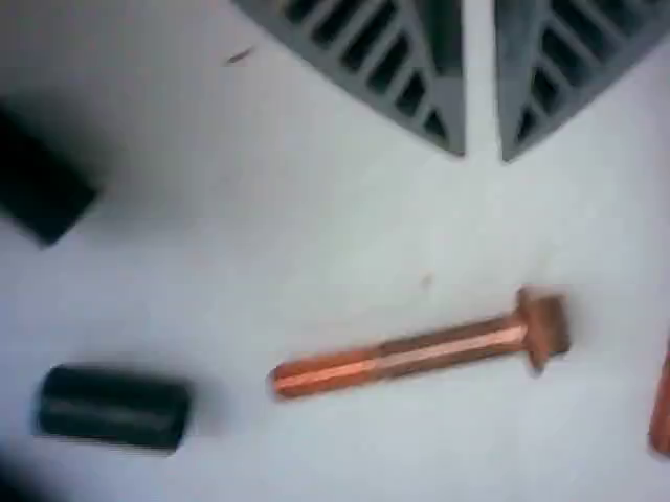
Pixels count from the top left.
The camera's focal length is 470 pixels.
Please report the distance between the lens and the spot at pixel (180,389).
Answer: Along the camera's viewing axis, the spot at pixel (180,389) is 20.8 centimeters out.
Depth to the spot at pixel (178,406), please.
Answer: In this image, the depth of the spot at pixel (178,406) is roughly 20.3 centimeters.
